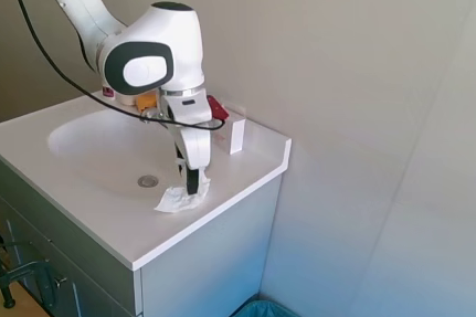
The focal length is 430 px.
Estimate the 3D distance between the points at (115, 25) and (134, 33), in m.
0.078
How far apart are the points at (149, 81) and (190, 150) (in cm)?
13.2
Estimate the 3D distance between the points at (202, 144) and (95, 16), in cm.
27.6
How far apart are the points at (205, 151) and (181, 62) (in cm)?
15.1
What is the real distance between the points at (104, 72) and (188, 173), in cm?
24.7
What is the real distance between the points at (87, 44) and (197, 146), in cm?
25.1
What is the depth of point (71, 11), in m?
0.698
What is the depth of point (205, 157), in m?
0.738
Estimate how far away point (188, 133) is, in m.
0.715
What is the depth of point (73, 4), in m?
0.691
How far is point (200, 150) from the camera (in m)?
0.730
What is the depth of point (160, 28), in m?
0.666
